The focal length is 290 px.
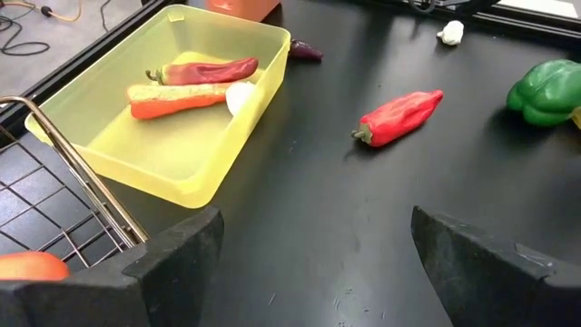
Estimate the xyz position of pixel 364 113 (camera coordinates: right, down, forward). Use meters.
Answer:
(0.095, -0.070, 0.391)

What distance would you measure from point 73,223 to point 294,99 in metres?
0.29

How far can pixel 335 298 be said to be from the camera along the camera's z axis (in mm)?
259

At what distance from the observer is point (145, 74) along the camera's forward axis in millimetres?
394

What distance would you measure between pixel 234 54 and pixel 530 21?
535 millimetres

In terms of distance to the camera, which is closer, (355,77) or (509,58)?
(355,77)

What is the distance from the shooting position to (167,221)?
0.30 meters

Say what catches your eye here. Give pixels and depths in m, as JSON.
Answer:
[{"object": "carrot", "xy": [172, 103], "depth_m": 0.358}, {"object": "chili", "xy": [204, 70], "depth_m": 0.382}]

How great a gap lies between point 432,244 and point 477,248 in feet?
0.07

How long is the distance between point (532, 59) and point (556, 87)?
171mm

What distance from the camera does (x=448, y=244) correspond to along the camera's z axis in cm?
8.5

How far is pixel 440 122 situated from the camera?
0.39m

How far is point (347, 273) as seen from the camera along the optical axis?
10.71 inches

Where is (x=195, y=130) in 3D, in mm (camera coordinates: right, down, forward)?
(-121, -45, 364)

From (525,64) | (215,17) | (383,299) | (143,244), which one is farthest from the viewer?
(525,64)

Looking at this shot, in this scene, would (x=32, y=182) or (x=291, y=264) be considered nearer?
(x=291, y=264)

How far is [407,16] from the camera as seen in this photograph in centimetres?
53.8

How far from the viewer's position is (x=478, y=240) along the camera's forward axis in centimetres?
7.6
